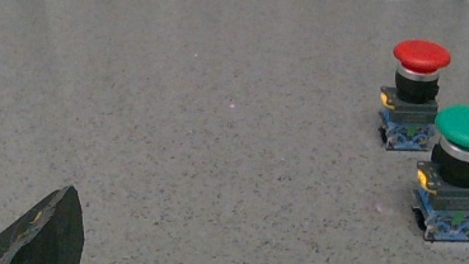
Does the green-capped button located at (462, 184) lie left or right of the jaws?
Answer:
From what I can see, right.
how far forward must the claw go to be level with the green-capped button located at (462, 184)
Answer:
Around 13.7 cm to go.
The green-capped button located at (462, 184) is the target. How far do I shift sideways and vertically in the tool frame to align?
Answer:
Go 12.0 cm to the right and 11.3 cm down.
